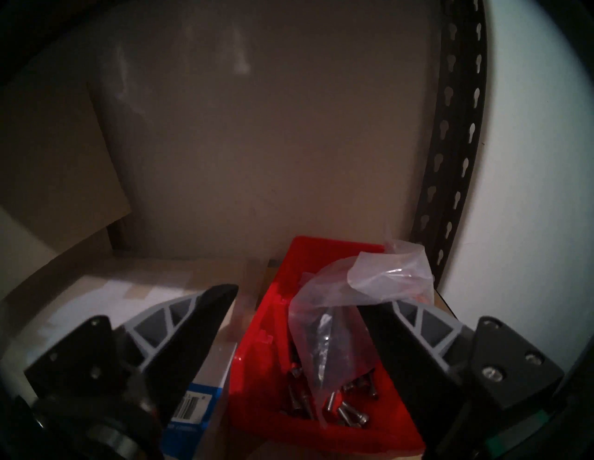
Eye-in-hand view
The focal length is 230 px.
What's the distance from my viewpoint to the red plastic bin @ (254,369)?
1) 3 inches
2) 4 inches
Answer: 2
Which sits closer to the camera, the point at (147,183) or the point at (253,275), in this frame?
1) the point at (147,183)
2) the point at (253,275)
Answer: 2
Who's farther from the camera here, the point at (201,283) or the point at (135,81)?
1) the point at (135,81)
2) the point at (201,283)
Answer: 1
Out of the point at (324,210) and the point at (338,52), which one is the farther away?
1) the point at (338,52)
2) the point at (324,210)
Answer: 2
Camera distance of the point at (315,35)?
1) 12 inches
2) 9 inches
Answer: 2
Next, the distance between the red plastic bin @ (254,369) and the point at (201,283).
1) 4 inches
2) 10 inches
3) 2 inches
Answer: 1
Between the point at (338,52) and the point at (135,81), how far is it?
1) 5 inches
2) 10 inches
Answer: 2
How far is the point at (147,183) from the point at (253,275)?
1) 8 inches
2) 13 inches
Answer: 1
